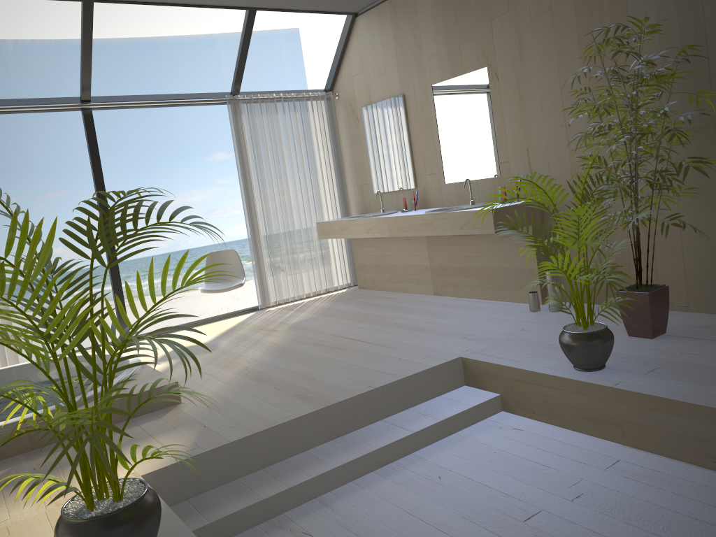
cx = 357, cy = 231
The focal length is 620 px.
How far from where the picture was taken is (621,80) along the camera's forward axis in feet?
10.5

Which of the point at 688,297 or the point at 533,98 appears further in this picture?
the point at 533,98

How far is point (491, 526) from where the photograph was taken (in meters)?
2.30

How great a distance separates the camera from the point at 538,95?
4492 millimetres

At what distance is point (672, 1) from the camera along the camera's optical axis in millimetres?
3621

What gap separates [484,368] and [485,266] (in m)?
1.67

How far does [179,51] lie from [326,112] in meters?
10.6

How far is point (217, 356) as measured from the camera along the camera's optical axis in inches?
175

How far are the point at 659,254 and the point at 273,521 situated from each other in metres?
2.85

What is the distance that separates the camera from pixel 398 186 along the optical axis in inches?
233

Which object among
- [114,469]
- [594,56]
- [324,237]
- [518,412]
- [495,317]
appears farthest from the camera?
[324,237]

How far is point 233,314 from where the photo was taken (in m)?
5.96

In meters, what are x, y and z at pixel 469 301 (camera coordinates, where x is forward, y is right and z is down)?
(5.09, 0.92, 0.58)

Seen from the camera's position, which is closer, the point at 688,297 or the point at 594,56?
the point at 594,56

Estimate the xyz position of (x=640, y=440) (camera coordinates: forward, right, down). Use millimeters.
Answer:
(2703, 1235, 915)

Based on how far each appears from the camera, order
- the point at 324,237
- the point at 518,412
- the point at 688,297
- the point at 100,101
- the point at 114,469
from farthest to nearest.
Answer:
the point at 324,237 > the point at 100,101 > the point at 688,297 > the point at 518,412 > the point at 114,469

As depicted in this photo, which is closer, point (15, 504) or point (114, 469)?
point (114, 469)

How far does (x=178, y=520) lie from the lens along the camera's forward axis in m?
2.13

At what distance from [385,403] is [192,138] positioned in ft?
44.8

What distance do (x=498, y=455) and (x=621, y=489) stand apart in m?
0.58

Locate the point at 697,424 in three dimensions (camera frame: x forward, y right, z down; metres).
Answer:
(2.48, 1.36, 0.78)

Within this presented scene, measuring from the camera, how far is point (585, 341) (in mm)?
2944

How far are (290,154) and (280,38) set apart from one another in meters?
11.1
